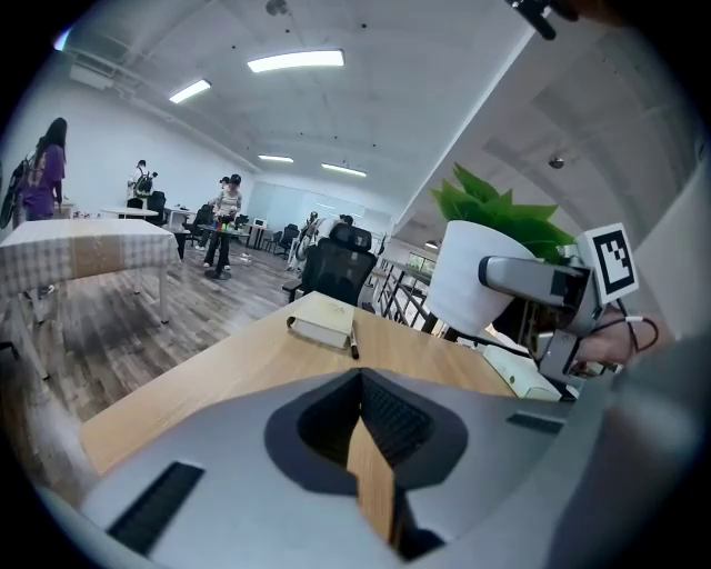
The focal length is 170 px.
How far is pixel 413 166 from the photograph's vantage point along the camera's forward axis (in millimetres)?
3719

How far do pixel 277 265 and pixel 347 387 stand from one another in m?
4.494

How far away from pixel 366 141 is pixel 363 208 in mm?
2043

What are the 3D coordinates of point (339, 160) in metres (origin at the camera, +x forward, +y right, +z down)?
(4.266, -0.451, -3.719)

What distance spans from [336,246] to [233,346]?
1.182 metres

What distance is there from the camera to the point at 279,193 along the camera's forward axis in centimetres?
482.6

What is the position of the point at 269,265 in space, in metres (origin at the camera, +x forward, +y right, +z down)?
(3.806, -2.078, -0.509)

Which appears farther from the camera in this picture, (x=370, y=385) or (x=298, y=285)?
(x=298, y=285)

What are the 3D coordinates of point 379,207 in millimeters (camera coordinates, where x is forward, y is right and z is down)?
(5080, 799, -2547)

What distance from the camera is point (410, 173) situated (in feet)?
13.381

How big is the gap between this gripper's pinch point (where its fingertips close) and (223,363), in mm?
271

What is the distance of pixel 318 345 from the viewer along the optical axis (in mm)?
385

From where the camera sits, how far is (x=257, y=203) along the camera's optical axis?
15.806 feet

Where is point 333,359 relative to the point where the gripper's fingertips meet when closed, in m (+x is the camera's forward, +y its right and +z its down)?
(0.246, -0.055, 0.112)

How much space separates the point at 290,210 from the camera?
16.407 ft

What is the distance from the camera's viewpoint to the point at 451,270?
0.478 ft

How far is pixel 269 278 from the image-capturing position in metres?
2.965

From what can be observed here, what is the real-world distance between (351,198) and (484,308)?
5.642 m

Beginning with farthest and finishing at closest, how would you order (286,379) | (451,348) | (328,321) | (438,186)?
(438,186), (451,348), (328,321), (286,379)

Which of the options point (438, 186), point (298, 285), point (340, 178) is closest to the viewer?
point (298, 285)

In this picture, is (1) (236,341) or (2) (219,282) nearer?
(1) (236,341)

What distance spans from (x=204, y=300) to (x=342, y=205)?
15.421 ft

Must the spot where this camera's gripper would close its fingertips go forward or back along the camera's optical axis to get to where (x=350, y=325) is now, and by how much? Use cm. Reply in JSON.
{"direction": "forward", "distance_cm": 33.6}

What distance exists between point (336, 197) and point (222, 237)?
375.5 cm

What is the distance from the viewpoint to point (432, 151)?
2.913m

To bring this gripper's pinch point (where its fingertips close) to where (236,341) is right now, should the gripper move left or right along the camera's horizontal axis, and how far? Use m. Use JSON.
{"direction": "left", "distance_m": 0.247}

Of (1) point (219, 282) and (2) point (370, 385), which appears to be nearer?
(2) point (370, 385)
